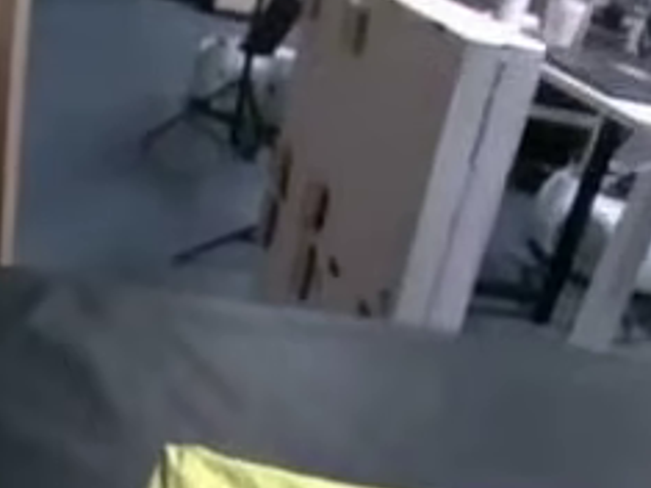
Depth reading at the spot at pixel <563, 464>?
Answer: Roughly 0.43 m
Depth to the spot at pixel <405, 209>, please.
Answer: Roughly 1.33 m
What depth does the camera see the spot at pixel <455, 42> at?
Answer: Roughly 1.21 m
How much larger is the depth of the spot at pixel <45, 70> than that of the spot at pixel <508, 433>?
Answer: Roughly 2.72 m
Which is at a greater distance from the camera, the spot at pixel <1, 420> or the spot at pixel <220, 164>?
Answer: The spot at pixel <220, 164>
